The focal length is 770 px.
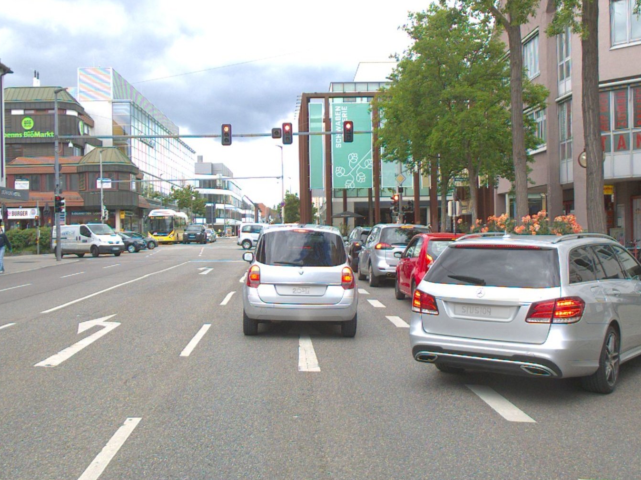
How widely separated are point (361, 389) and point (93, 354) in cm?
353

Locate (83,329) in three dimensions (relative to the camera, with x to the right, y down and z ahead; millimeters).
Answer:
(-3477, 1255, 11212)

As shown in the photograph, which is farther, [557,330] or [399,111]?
[399,111]

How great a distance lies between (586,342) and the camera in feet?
22.6

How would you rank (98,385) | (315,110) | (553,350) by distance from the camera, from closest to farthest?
(553,350) < (98,385) < (315,110)

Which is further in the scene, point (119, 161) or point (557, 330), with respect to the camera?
point (119, 161)

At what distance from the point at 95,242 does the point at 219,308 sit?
3329 centimetres

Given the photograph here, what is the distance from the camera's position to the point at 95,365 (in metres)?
8.39

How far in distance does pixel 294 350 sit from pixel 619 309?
4168mm

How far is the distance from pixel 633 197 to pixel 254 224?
1026 inches

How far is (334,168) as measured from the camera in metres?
68.9

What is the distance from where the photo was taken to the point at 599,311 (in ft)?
23.4

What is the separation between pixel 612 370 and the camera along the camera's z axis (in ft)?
24.5

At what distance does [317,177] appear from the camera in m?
68.9

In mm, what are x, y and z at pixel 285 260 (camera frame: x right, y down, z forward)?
(-489, 279, 10774)

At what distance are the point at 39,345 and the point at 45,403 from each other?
10.5ft

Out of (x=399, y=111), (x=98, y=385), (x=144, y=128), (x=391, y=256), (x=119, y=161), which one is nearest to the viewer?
(x=98, y=385)

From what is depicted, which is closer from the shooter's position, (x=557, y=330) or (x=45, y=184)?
(x=557, y=330)

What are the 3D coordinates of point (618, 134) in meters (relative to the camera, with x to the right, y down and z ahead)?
(12.75, -4.30, 33.03)

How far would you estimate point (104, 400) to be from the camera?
684cm

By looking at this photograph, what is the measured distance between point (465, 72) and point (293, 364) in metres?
20.5

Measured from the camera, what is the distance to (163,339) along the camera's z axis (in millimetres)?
10547

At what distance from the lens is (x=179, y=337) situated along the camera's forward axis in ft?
35.0
